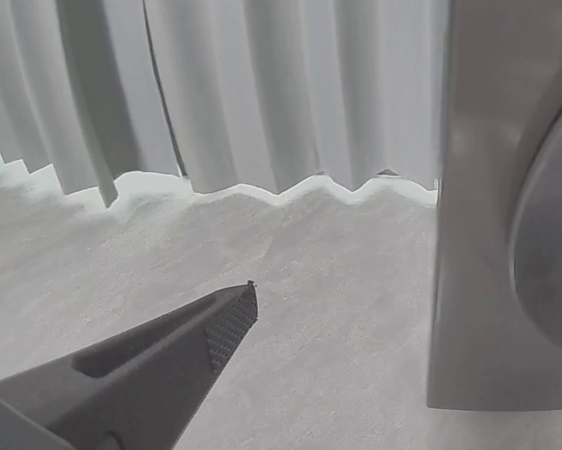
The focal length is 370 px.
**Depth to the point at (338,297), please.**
The point at (338,297) sits about 0.812m away.

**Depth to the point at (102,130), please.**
The point at (102,130) sits about 1.065m away.

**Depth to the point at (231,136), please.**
The point at (231,136) sits about 1.030m away.

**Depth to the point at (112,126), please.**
The point at (112,126) sits about 1.078m away.

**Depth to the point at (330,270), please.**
The point at (330,270) sits about 0.873m away.

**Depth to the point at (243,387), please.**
The point at (243,387) sits about 0.708m away.

